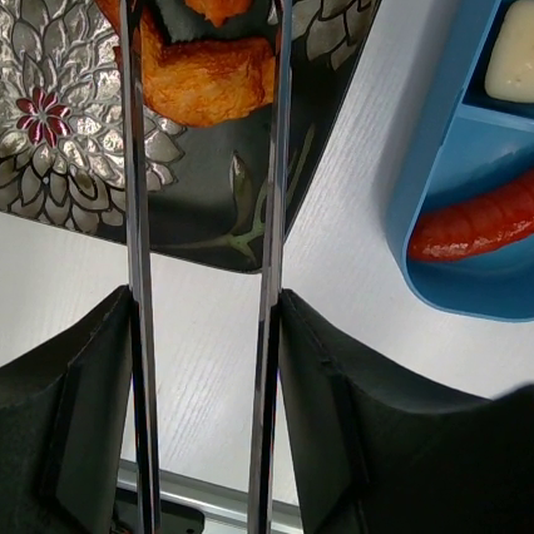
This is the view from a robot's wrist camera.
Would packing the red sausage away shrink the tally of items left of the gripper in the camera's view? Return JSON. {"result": "no"}
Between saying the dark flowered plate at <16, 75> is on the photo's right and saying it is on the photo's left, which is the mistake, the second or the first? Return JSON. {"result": "the first"}
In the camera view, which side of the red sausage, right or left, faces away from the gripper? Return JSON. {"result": "right"}
